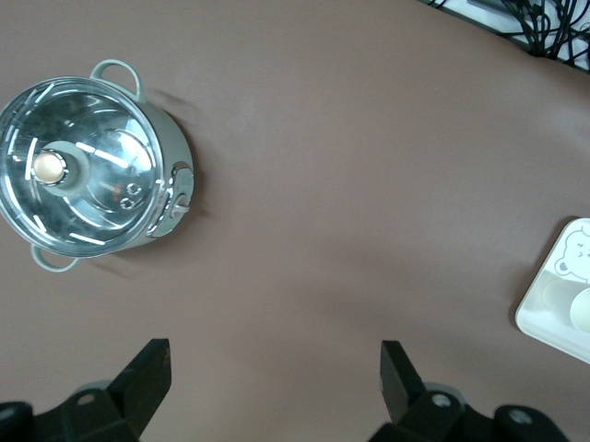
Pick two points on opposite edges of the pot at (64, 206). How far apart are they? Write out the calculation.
Physical size ≈ 24.2 cm
Opposite edges: (60, 77), (119, 250)
Size in pixels = √((119 − 60)² + (250 − 77)²) = 183 px
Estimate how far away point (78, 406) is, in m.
0.105
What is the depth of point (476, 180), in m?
0.600
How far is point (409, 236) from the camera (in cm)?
61.3
